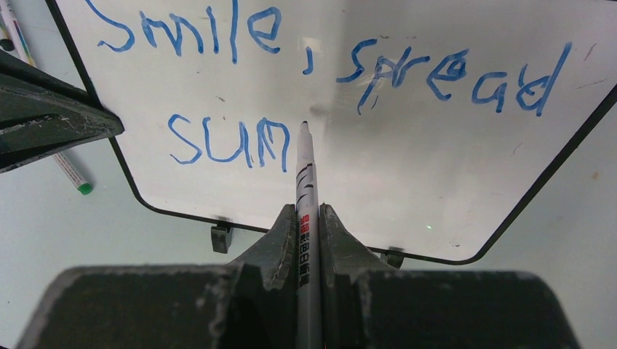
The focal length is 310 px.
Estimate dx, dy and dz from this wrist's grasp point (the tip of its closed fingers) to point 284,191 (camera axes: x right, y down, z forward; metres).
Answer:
(-0.020, -0.006, 0.089)

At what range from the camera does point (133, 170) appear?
9.94 inches

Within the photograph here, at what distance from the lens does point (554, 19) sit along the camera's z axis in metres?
0.135

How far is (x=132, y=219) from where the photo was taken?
301 mm

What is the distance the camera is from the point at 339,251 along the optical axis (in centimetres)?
8.7

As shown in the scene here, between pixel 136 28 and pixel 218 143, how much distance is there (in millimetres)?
81

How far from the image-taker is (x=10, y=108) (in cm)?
18.1

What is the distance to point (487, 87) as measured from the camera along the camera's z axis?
6.26 inches

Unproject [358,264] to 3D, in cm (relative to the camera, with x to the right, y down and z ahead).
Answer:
(1.2, 2.2, 7.9)

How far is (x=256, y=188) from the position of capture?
24.1cm

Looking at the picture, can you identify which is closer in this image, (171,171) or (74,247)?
(171,171)

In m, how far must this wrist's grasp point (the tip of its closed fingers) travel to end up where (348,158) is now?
0.068

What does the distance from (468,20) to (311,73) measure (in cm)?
7.8

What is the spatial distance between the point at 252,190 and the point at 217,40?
11.4 cm

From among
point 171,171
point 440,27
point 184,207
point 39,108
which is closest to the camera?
point 440,27

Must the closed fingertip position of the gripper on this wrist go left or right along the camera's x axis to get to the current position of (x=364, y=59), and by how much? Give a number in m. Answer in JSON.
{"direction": "right", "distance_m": 0.028}

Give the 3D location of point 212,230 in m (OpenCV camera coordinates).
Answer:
(-0.085, 0.047, 0.271)

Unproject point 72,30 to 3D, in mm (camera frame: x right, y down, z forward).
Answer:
(-136, -83, 176)

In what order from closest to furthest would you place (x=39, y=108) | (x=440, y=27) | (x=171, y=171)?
(x=440, y=27) → (x=39, y=108) → (x=171, y=171)

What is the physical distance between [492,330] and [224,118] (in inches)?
7.56

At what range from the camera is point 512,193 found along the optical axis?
204 millimetres

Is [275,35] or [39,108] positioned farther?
[39,108]

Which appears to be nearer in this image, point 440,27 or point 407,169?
point 440,27

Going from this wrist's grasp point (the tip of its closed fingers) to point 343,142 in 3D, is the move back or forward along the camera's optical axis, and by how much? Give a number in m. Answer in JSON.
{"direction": "forward", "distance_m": 0.049}

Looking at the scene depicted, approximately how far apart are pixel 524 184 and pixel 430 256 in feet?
0.317

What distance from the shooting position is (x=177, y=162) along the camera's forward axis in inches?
9.33

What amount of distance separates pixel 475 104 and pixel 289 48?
103 mm
